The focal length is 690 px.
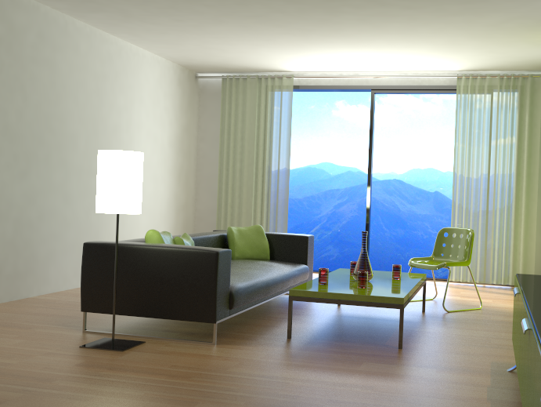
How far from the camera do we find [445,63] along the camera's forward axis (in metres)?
8.07

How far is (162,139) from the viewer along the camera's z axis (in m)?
8.71

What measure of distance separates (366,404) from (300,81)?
6.43 metres

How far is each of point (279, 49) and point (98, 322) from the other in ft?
12.6

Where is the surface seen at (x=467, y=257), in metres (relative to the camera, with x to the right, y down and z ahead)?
(1.87, 0.51, 6.51)

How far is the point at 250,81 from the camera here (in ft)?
30.6

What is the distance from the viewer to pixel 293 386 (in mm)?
3669

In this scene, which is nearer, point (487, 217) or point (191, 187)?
point (487, 217)

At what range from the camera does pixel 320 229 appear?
49.9ft

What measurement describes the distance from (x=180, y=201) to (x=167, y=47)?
7.08ft

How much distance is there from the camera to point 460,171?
8466mm

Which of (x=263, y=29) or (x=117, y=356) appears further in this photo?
(x=263, y=29)

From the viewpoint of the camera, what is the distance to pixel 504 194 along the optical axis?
8.34m

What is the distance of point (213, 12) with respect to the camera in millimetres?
6330

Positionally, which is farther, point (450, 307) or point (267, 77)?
point (267, 77)

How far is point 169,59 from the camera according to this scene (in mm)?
8701

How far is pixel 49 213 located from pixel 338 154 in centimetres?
933

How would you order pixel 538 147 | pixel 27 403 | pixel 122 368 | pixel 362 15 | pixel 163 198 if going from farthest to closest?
pixel 163 198, pixel 538 147, pixel 362 15, pixel 122 368, pixel 27 403

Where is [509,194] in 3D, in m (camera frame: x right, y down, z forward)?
(2.91, -0.11, 8.29)

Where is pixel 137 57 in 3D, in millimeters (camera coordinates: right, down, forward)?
(-1512, -1661, 8036)

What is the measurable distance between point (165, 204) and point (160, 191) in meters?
0.23

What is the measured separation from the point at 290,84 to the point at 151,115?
6.26ft

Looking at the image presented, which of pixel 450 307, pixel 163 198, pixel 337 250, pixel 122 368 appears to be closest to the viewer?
pixel 122 368
